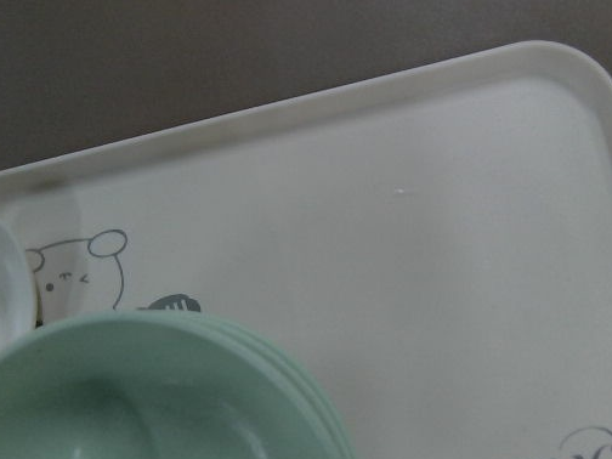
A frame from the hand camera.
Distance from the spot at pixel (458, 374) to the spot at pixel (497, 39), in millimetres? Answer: 146 mm
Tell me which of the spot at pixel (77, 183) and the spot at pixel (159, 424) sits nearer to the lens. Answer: the spot at pixel (159, 424)
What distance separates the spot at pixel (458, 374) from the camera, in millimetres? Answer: 231 mm
